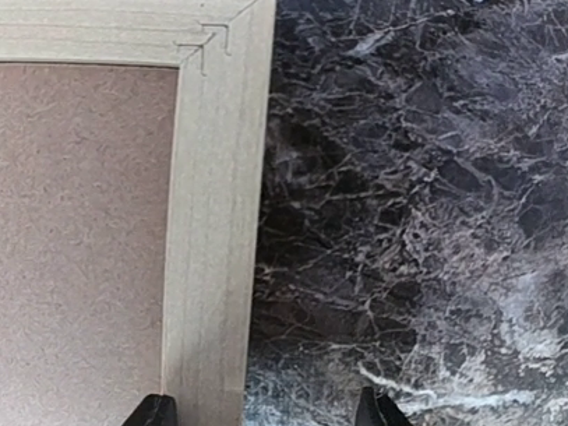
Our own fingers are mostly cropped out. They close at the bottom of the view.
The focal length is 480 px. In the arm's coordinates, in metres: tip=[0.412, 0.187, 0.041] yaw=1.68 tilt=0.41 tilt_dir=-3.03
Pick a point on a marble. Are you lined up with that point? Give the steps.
Marble: at (491, 208)
Where the gripper would land: (265, 364)
Gap right in the picture ~ 0.061 m
Gap up in the picture ~ 0.042 m
Picture right, in the arm's axes = (cos(yaw), sin(yaw)) = (cos(1.68), sin(1.68)) = (-0.109, 0.994)
Picture up, in the arm's axes = (-sin(yaw), cos(yaw)) = (-0.994, -0.109)
Move = gap right * picture right + gap up * picture up = 0.061 * (-0.109, 0.994) + 0.042 * (-0.994, -0.109) = (-0.048, 0.056) m
Goal = tip + move = (0.412, 0.187) + (-0.048, 0.056) = (0.364, 0.243) m
Length of the move = sqrt((-0.048)**2 + 0.056**2) = 0.074 m
Lined up (within 0.02 m)? 0.074 >= 0.02, so no
